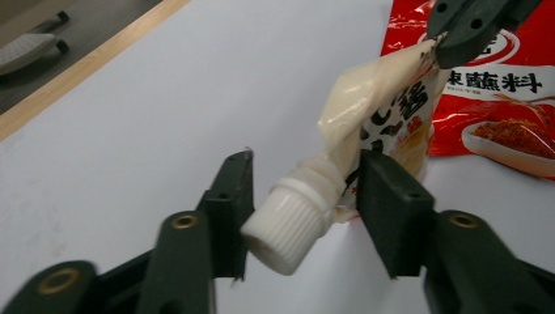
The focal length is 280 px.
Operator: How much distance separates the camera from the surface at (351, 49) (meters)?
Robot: about 0.311 m
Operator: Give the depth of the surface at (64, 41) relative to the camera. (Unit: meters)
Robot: about 1.566 m
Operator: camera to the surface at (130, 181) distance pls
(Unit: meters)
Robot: about 0.261 m
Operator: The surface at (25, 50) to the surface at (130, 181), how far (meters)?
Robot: about 1.659 m
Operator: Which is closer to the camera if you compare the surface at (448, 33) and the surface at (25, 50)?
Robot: the surface at (448, 33)
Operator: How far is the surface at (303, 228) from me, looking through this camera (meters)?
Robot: about 0.086 m
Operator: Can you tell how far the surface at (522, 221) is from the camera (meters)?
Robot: about 0.192 m
